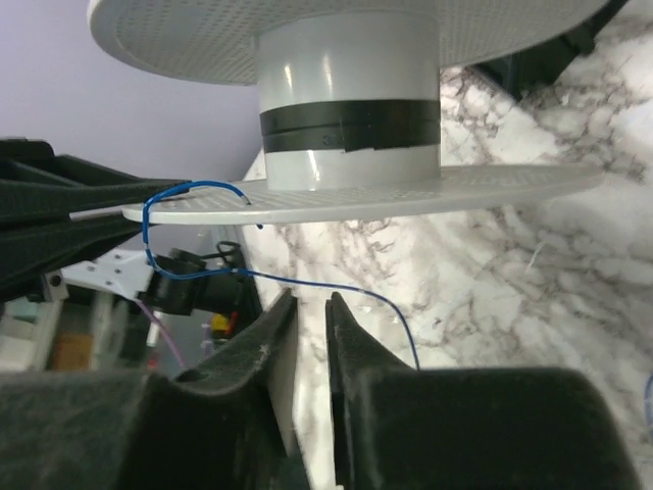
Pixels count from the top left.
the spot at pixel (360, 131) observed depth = 12.4 centimetres
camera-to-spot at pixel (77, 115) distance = 65.8 centimetres
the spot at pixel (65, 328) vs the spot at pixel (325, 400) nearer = the spot at pixel (325, 400)
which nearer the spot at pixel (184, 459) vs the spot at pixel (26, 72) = the spot at pixel (184, 459)
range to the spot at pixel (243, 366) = 8.1 centimetres
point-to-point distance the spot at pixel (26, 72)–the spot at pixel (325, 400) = 65.1 centimetres
